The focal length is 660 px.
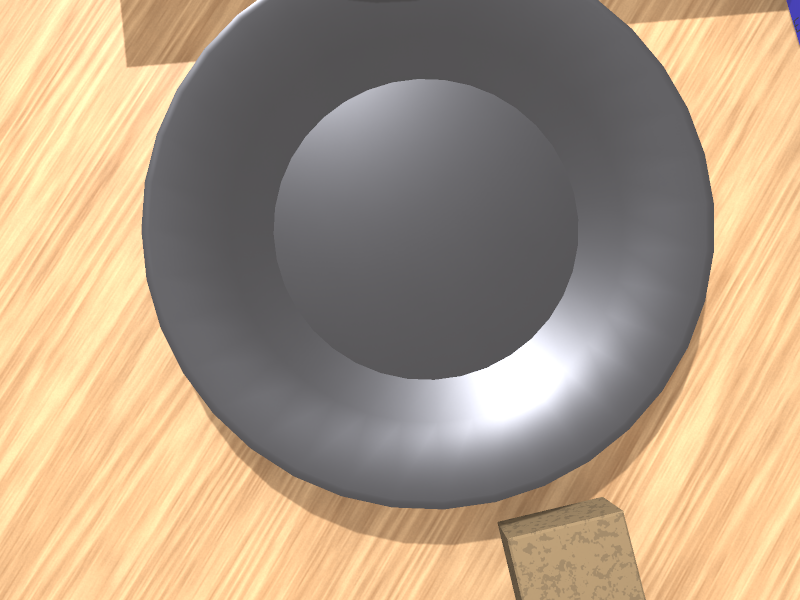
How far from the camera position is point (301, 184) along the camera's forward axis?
0.277 metres

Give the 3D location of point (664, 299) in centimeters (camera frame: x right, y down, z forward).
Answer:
(10.3, 0.0, 25.8)

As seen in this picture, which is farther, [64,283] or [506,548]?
[64,283]

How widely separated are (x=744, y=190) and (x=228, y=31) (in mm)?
223

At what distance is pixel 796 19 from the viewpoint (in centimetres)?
28.4

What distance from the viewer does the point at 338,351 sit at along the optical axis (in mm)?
271

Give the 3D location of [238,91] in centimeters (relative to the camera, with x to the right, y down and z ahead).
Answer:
(-6.5, -8.4, 26.8)

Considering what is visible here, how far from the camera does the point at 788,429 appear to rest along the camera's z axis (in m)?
0.273

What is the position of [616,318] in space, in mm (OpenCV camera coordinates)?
(86, 7, 264)

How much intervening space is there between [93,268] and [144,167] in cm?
4.8

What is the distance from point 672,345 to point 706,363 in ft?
0.109

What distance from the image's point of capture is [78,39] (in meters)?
0.286

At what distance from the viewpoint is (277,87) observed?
0.273 meters

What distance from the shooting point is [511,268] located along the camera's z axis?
0.274 metres

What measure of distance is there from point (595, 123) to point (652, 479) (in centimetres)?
14.8

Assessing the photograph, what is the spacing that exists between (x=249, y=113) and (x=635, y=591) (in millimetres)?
236

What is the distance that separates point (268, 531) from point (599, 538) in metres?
0.129

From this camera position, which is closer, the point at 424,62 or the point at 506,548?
the point at 506,548

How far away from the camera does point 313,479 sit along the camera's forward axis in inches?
9.74

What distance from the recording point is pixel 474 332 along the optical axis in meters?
0.272
